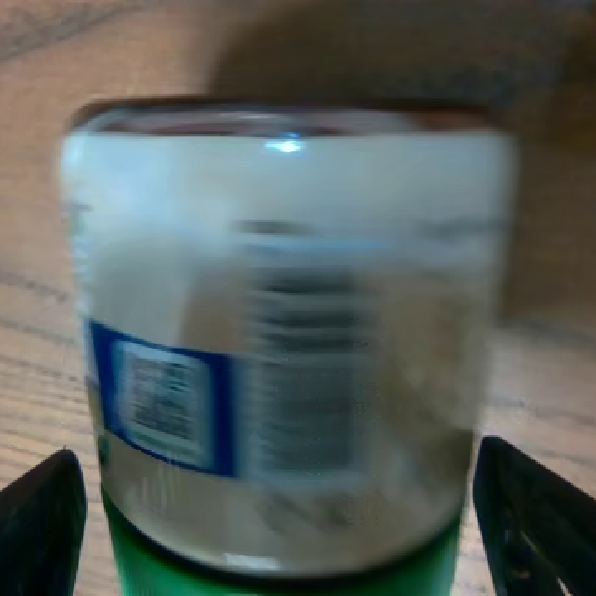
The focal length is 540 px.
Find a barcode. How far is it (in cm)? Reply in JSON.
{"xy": [308, 308], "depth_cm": 6.9}
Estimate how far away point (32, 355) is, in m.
0.152
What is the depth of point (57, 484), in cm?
8.5
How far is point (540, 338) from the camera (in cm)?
11.8
